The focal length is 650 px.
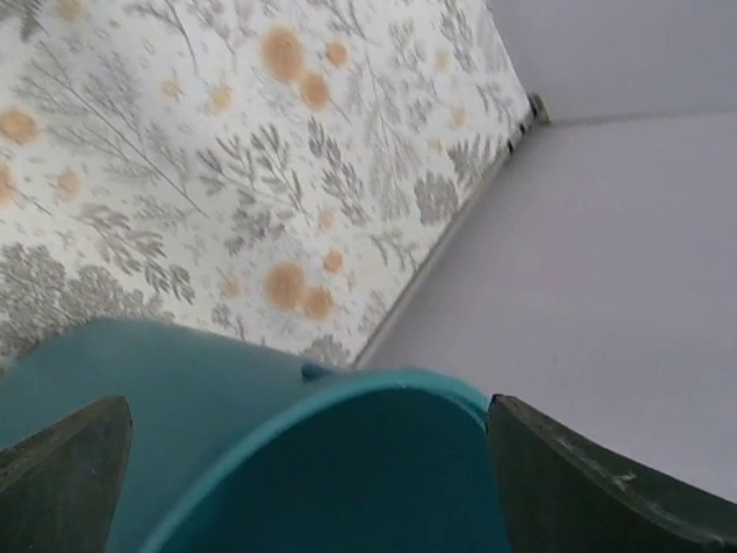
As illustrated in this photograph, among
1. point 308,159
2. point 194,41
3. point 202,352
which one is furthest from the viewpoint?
point 308,159

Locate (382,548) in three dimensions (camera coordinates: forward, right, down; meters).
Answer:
(0.371, 0.008, 0.161)

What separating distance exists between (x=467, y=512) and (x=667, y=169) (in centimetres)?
43.5

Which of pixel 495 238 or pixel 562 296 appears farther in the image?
pixel 495 238

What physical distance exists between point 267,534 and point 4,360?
8.06 inches

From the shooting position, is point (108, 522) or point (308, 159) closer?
point (108, 522)

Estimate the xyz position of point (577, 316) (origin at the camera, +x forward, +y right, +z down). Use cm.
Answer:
(57.4, 18.0, 3.6)

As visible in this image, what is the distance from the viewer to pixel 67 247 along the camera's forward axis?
409mm

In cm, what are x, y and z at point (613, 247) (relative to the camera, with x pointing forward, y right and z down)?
(60.4, 22.0, -2.5)

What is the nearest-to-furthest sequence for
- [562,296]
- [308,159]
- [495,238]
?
[308,159], [562,296], [495,238]

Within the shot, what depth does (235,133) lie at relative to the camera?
0.49 m

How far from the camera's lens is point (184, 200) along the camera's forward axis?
1.520 ft

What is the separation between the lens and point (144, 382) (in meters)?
0.28

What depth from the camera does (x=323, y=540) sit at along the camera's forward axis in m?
0.39

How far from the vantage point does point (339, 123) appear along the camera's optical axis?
556 millimetres

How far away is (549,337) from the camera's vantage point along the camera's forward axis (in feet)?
1.88

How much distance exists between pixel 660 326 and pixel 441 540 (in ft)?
0.92

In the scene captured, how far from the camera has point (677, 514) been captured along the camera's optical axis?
0.08m

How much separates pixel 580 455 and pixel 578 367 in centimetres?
45.6

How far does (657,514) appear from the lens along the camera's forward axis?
0.08 m

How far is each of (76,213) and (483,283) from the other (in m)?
0.39

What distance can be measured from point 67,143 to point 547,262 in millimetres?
434

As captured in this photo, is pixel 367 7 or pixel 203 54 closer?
pixel 203 54
